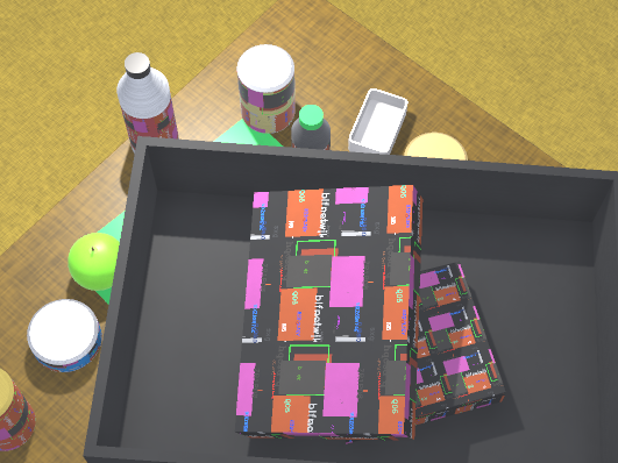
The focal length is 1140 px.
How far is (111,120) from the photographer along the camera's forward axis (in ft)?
7.900

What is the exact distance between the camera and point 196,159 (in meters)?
1.429

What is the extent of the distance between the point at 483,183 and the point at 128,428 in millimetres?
527

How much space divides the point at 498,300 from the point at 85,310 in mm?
515

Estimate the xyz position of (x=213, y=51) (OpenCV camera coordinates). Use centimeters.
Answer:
(-20.7, -39.0, 248.5)

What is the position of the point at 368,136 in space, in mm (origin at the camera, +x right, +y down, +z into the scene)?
(81, -129, 1549)

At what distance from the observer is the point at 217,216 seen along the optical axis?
1.495 metres

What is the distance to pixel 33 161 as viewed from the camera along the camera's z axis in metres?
2.364

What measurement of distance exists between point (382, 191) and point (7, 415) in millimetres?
494

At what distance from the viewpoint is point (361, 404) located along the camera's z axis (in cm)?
128.1

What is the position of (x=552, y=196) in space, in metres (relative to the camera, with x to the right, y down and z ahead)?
(0.309, -0.045, 1.438)

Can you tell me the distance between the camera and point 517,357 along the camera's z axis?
1.410m

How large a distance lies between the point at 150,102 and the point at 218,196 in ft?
0.542

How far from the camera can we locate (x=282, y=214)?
1.383 metres

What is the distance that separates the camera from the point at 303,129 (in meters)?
1.428

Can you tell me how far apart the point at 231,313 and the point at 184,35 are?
3.953ft

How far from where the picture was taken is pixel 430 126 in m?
1.560

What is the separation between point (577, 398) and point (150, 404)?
519 mm
